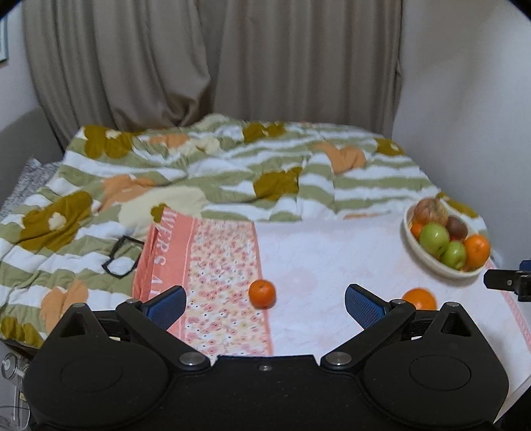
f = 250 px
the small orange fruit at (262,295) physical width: 3.5 cm.
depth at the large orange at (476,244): 31.8 cm.
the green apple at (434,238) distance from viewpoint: 33.1 cm.
